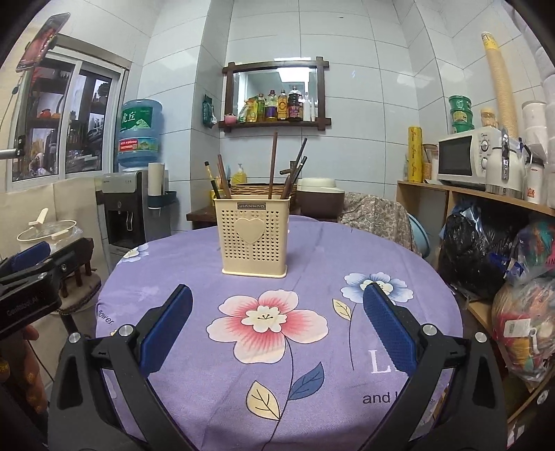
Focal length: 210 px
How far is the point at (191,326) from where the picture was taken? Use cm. ~25.8 cm.
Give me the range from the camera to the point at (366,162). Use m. ~1.333 m.
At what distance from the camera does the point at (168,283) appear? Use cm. ~36.4 cm.
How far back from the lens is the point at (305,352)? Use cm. ~22.2 cm.
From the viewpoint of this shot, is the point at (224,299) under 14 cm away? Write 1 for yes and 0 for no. 0
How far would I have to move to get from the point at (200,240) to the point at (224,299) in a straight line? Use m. ~0.334 m.
